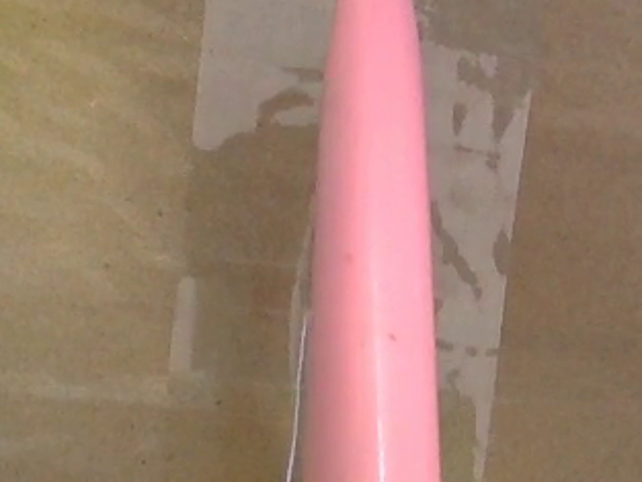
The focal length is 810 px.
- farther one between pixel [232, 60] and the pink utility knife located at [366, 296]: pixel [232, 60]
- camera range to pixel [460, 37]: 109 millimeters
- spatial distance pixel [489, 325] to pixel [265, 177]: 37 millimeters
- distance camera to pixel [265, 177]: 109 millimeters
- pixel [489, 325] range from camera: 110 millimeters
- viewer distance to pixel [493, 310]: 110 millimeters
- range to pixel [374, 60]: 74 millimeters
- point-to-point distance the pink utility knife located at [366, 296]–pixel [331, 433]: 12 millimeters
